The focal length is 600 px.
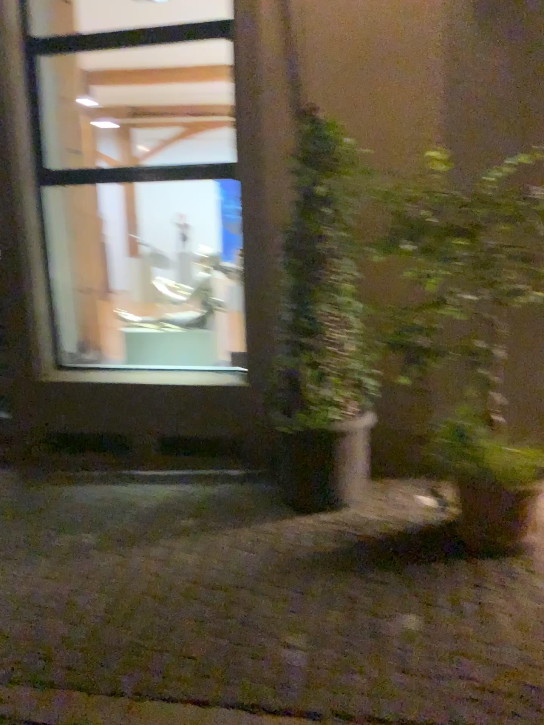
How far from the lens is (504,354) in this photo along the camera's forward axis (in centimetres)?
354

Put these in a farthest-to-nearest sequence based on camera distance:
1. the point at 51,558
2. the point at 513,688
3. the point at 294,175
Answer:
the point at 294,175
the point at 51,558
the point at 513,688

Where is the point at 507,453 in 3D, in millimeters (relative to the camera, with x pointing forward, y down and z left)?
(2795, 457, -1094)

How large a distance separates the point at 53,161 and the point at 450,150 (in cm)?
255

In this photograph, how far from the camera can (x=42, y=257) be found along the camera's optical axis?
13.6 feet

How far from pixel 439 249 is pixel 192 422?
7.22 ft

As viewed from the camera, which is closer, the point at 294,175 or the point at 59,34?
the point at 294,175

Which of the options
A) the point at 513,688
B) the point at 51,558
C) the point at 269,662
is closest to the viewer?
the point at 513,688

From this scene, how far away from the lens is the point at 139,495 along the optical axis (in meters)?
3.74

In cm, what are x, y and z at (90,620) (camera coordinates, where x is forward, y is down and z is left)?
(257, 113, 77)

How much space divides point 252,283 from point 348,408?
3.26 feet

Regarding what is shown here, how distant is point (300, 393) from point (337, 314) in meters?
0.51

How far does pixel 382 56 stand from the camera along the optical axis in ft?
11.3

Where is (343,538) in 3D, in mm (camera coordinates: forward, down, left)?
(3062, 931, -365)

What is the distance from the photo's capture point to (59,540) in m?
3.23

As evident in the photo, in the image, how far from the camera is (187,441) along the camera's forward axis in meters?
4.22

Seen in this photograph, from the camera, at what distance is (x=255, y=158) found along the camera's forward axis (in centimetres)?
360

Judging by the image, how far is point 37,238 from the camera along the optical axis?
4.12 m

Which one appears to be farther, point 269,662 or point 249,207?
point 249,207

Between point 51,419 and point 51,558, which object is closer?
point 51,558

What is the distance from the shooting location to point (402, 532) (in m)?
3.04

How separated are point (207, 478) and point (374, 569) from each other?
1428mm

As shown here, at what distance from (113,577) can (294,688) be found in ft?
3.69
